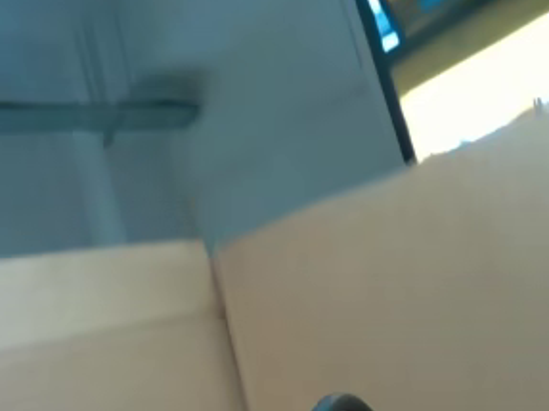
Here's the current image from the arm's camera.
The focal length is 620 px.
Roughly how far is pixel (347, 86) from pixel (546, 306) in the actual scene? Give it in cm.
228.5 centimeters

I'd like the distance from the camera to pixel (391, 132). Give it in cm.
265.6 centimeters

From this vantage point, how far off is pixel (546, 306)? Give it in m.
0.627 meters

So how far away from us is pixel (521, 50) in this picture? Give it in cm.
242.8 centimeters

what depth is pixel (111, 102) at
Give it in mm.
3724 millimeters

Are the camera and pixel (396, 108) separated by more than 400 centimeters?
no

